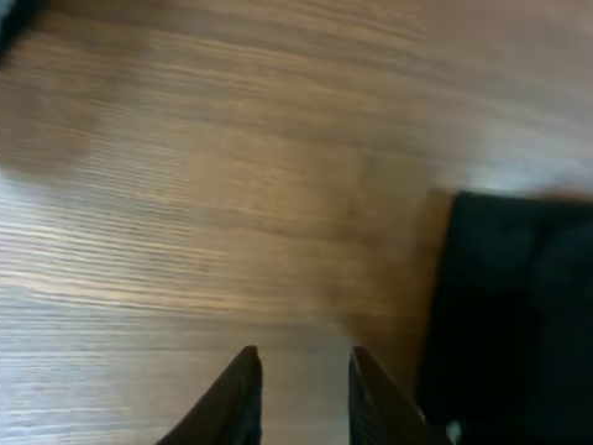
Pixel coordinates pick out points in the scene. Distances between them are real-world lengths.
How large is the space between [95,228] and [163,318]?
0.057 metres

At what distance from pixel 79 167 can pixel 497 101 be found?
236 millimetres

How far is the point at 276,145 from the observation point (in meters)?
0.212

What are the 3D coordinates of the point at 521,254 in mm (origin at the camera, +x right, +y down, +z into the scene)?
(134, 19, 233)

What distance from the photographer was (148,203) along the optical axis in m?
0.201

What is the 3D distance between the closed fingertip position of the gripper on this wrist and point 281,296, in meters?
0.131

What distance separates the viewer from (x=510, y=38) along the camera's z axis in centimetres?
23.7

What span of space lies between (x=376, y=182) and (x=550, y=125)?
5.00 inches

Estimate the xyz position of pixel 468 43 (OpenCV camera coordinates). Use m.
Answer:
(0.101, -0.104, 0.231)

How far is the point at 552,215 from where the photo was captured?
24.6 centimetres

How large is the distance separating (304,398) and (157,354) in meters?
0.089

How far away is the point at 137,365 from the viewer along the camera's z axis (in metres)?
0.212

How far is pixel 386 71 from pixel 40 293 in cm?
21.1

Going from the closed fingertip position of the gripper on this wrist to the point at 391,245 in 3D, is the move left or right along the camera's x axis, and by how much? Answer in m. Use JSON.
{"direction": "right", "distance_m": 0.054}

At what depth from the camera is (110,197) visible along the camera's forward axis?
0.646 ft

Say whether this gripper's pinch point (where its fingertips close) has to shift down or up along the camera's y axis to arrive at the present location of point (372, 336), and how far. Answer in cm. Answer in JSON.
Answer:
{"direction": "down", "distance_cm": 3.6}

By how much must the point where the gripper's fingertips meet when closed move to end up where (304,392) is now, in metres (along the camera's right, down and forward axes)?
(0.003, 0.067, 0.143)

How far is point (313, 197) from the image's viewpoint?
221 mm

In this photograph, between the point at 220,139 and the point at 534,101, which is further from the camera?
the point at 534,101

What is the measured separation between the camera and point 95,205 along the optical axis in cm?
19.6

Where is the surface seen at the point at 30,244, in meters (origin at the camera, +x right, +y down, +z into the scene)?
(-0.126, 0.010, 0.191)

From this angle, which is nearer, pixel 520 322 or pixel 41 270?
pixel 41 270

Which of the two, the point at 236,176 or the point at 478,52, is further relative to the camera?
the point at 478,52

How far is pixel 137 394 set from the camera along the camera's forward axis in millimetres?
214

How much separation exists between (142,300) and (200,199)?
6.0cm
